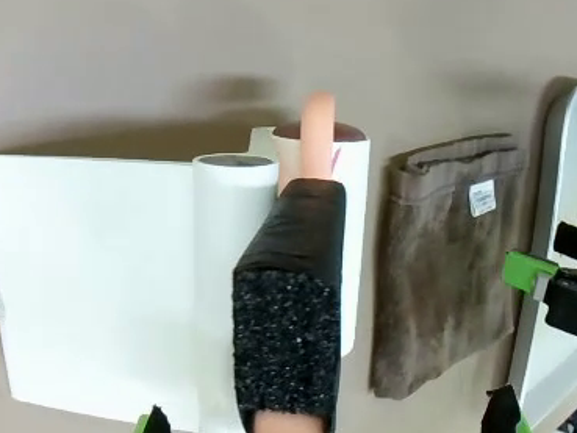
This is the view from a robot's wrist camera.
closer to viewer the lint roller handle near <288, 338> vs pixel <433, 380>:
the lint roller handle near <288, 338>
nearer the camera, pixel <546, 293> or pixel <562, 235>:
pixel <546, 293>
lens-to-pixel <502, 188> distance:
41 centimeters
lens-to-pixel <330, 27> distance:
28 centimeters
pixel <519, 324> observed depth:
51 centimeters
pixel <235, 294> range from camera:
11 centimeters
